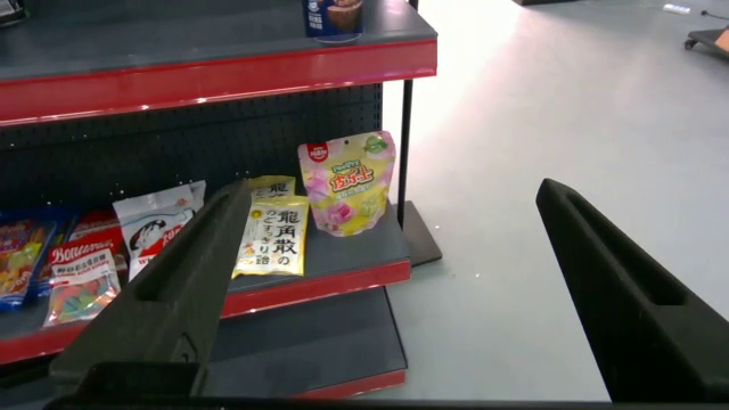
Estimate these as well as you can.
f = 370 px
The range from the camera to the point at 43,276 is 0.68 metres.
The distance from the point at 43,276 to the point at 678,247 is 2.00 metres.
Of the two, the point at 591,186 and the point at 538,88, the one nearest the camera is the point at 591,186.
The point at 627,96 has a depth from the camera of 2.25 metres.
The camera is separated from the point at 590,175 by 1.78 metres.
distance from the point at 54,216 to the point at 627,96 is roughly 2.74 metres
The z-distance from the camera to the point at 54,216 is 0.75 metres.
The distance between the lens and the point at 678,247 is 1.50 metres.
